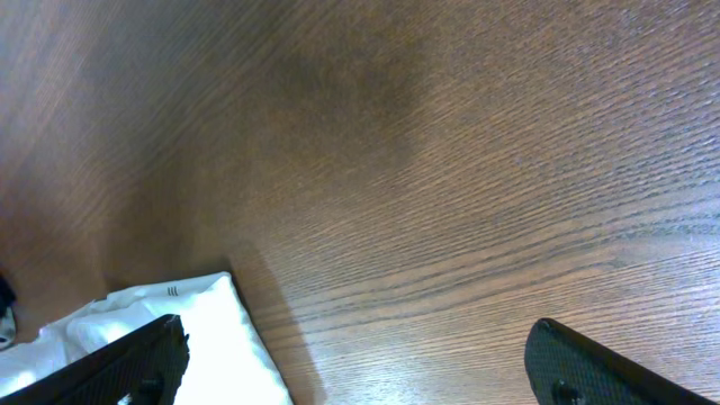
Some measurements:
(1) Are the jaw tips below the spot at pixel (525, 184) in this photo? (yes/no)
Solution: Yes.
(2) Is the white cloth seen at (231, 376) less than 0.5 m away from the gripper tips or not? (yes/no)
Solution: Yes.
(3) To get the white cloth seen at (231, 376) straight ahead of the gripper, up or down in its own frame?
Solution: Down.
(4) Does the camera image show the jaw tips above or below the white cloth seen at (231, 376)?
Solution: Above.
